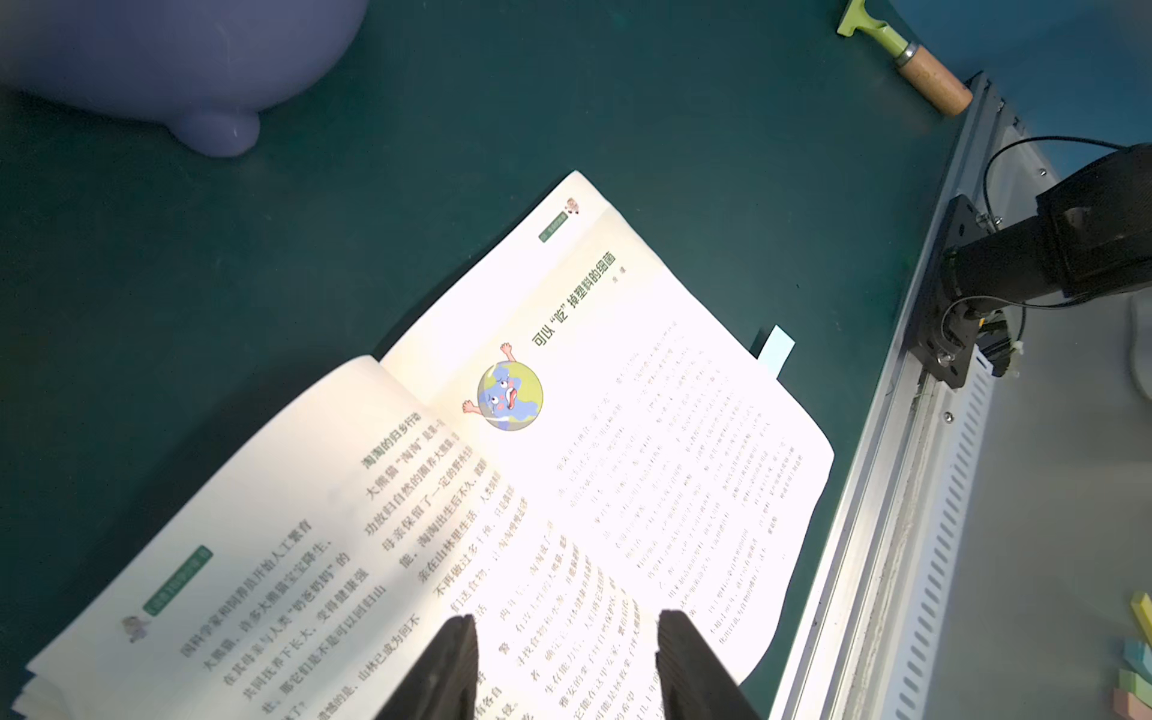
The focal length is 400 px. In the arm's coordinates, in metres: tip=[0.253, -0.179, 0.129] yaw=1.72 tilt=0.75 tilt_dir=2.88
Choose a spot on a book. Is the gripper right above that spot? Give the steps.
Book: pixel (566, 471)
Where the gripper would land: (505, 539)
Error right in the picture ≈ 0.036 m
Error up in the picture ≈ 0.025 m
Picture right, in the arm's axes = (cos(yaw), sin(yaw)) = (cos(1.72), sin(1.72)) = (-0.149, 0.989)
Picture up, in the arm's axes = (-sin(yaw), cos(yaw)) = (-0.989, -0.149)
Move = error right · picture right + error up · picture up = 0.036 · (-0.149, 0.989) + 0.025 · (-0.989, -0.149) = (-0.030, 0.032) m
New position = tip + move = (0.253, -0.179) + (-0.030, 0.032) = (0.223, -0.147) m
Length of the move = √((-0.030)² + 0.032²) = 0.044 m
Lined up (within 0.02 m)? 0.044 ≥ 0.02, so no
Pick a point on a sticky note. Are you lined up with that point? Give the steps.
Sticky note: pixel (777, 346)
Where the gripper would land: (505, 539)
Error right in the picture ≈ 0.197 m
Error up in the picture ≈ 0.104 m
Picture right, in the arm's axes = (cos(yaw), sin(yaw)) = (cos(1.72), sin(1.72)) = (-0.149, 0.989)
Picture up, in the arm's axes = (-sin(yaw), cos(yaw)) = (-0.989, -0.149)
Move = error right · picture right + error up · picture up = 0.197 · (-0.149, 0.989) + 0.104 · (-0.989, -0.149) = (-0.132, 0.179) m
New position = tip + move = (0.253, -0.179) + (-0.132, 0.179) = (0.121, 0.000) m
Length of the move = √((-0.132)² + 0.179²) = 0.222 m
Lined up (within 0.02 m)? 0.222 ≥ 0.02, so no
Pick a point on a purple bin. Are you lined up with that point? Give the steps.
Purple bin: pixel (186, 66)
Where the gripper would land: (505, 539)
Error right in the picture ≈ -0.122 m
Error up in the picture ≈ 0.158 m
Picture right, in the arm's axes = (cos(yaw), sin(yaw)) = (cos(1.72), sin(1.72)) = (-0.149, 0.989)
Picture up, in the arm's axes = (-sin(yaw), cos(yaw)) = (-0.989, -0.149)
Move = error right · picture right + error up · picture up = -0.122 · (-0.149, 0.989) + 0.158 · (-0.989, -0.149) = (-0.138, -0.144) m
New position = tip + move = (0.253, -0.179) + (-0.138, -0.144) = (0.115, -0.323) m
Length of the move = √((-0.138)² + (-0.144)²) = 0.199 m
Lined up (within 0.02 m)? 0.199 ≥ 0.02, so no
